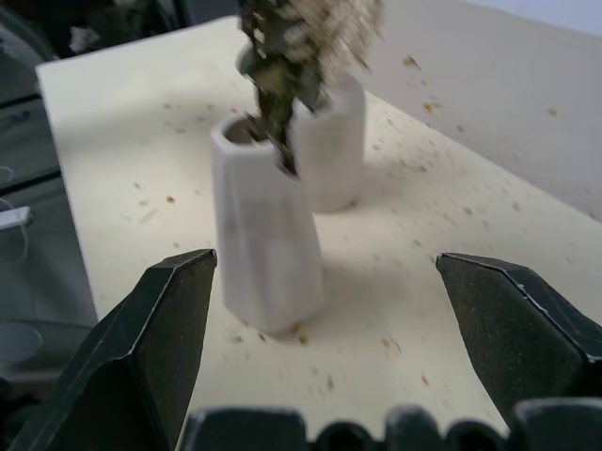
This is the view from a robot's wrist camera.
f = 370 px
Of the tapered vase near (263, 235) and the round vase near (334, 147), the camera is farther from the round vase.
Of the spot at (468, 272) and the spot at (177, 204), the camera is farther from the spot at (177, 204).
Of the spot at (414, 309) and the spot at (78, 189), the camera is farther from the spot at (78, 189).
Of the spot at (399, 305) and the spot at (426, 201), the camera is farther from the spot at (426, 201).
